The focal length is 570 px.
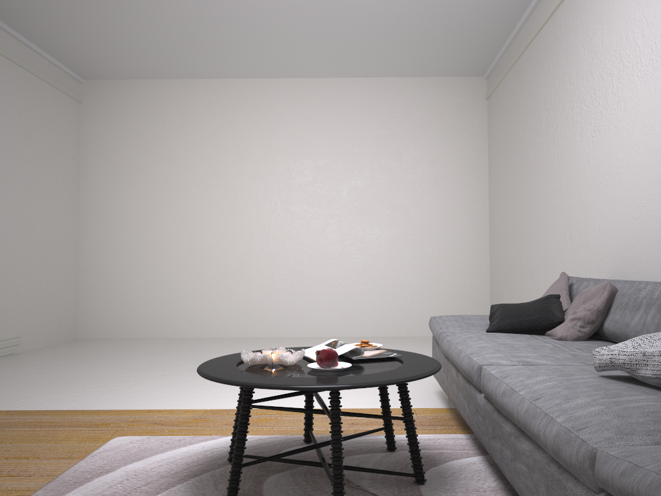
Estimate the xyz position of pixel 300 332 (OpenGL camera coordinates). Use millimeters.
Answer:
(-648, -1025, -7013)

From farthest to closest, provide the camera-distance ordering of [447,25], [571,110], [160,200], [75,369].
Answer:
[160,200]
[447,25]
[75,369]
[571,110]

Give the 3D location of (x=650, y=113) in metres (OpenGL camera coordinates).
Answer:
(1.65, 0.75, -3.18)

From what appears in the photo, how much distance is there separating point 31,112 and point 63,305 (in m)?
2.20

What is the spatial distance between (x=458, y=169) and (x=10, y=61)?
4997mm

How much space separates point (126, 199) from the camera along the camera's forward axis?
7.09m

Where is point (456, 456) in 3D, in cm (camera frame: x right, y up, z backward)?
(44, -88, -243)

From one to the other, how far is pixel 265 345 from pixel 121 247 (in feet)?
7.73

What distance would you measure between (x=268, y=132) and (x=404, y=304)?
2721 millimetres

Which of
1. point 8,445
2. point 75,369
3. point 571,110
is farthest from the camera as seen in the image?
point 75,369

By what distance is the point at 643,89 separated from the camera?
10.7 feet

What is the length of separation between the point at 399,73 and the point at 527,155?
7.40 feet

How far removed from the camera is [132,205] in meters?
7.08

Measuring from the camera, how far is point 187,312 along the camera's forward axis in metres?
7.03

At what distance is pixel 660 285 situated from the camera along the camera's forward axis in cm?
245

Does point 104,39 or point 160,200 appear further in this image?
point 160,200

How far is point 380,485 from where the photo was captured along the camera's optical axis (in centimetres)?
210

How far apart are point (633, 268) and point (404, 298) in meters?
3.81

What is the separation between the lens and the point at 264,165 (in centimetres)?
710

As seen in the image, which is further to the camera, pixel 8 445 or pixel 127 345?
pixel 127 345

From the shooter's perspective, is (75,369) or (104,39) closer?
(75,369)

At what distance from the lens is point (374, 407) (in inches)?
133

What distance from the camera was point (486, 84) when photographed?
7118 mm
